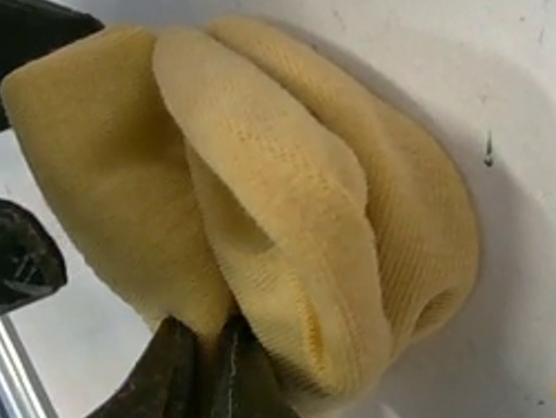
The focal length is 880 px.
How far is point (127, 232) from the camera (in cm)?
13.5
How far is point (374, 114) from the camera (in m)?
0.114
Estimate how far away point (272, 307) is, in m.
0.115
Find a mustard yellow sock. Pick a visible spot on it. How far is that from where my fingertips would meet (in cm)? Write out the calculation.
Where the fingertips would meet: at (213, 335), depth: about 14.9 cm
Mustard yellow sock: at (219, 170), depth: about 10.9 cm
Ahead = object depth - fingertip depth = 10.9 - 14.9 = -4.0 cm
Right of the fingertips: about 0.2 cm
Down from the fingertips: about -2.5 cm
Distance = sqrt(ahead^2 + right^2 + down^2) = sqrt((-4.0)^2 + 0.2^2 + (-2.5)^2) = 4.7 cm
